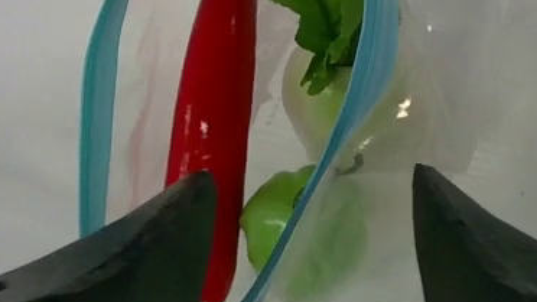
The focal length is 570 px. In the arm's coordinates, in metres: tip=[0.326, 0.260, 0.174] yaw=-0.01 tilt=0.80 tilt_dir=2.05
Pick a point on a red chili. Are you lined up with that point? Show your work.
Red chili: pixel (211, 119)
Spot straight below the gripper: (452, 97)
Error right in the picture ≈ -0.039 m
Error up in the picture ≈ 0.012 m (measured parallel to the ground, though from here the point appears below the landing spot)
Picture right, in the arm's axes = (cos(yaw), sin(yaw)) = (cos(-0.01), sin(-0.01)) = (1.000, -0.010)
Picture up, in the arm's axes = (-sin(yaw), cos(yaw)) = (0.010, 1.000)
Move = error right · picture right + error up · picture up = -0.039 · (1.000, -0.010) + 0.012 · (0.010, 1.000) = (-0.039, 0.012) m
Goal = tip + move = (0.326, 0.260) + (-0.039, 0.012) = (0.287, 0.272) m
Distance to move = √((-0.039)² + 0.012²) = 0.041 m
Lined up (within 0.02 m)? 0.041 ≥ 0.02, so no
